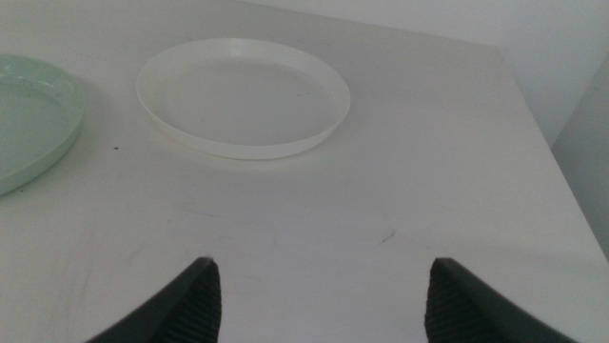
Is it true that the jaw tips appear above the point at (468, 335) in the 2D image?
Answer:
Yes.
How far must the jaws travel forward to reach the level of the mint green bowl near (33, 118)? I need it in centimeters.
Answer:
The mint green bowl near (33, 118): 23.4 centimeters.
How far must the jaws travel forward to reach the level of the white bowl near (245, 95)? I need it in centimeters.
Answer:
The white bowl near (245, 95): 30.6 centimeters.
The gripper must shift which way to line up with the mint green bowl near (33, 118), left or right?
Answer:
It's left for the mint green bowl near (33, 118).
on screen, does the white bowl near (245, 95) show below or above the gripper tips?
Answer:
The white bowl near (245, 95) appears above the gripper tips in the shot.
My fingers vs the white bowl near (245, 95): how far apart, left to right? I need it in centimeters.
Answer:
Approximately 6.4 centimeters to the left.
